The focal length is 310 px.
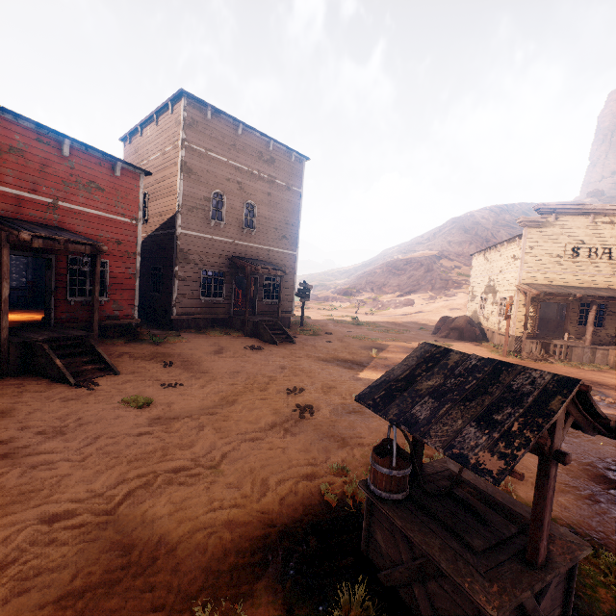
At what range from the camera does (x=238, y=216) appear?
16656 millimetres

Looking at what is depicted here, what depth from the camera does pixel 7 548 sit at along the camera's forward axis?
3.11 meters

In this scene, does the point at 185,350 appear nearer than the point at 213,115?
Yes

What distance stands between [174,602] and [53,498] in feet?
7.26

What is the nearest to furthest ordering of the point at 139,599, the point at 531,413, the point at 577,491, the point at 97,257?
the point at 531,413 < the point at 139,599 < the point at 577,491 < the point at 97,257

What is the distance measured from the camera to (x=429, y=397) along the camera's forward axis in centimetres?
277

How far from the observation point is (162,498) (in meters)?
3.94

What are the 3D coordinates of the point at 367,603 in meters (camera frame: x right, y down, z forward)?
(0.50, 2.48, 2.59)

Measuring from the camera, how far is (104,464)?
4.53 m

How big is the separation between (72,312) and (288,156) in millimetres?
14235

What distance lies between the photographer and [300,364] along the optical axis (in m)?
11.5

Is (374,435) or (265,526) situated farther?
(374,435)

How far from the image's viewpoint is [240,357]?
38.5 feet

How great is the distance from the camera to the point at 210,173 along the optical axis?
1526 cm

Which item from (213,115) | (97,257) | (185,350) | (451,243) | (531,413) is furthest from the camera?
(451,243)

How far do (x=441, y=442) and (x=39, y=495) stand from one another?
4.77 meters

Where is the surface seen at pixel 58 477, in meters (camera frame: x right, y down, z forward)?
(-3.37, 2.29, 4.16)

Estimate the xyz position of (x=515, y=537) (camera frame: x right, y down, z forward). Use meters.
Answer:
(1.86, 2.06, 2.76)

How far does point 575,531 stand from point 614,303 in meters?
20.0

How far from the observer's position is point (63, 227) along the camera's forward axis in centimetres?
1022

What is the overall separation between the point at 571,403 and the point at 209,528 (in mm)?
3840

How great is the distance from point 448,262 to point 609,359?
1663 inches
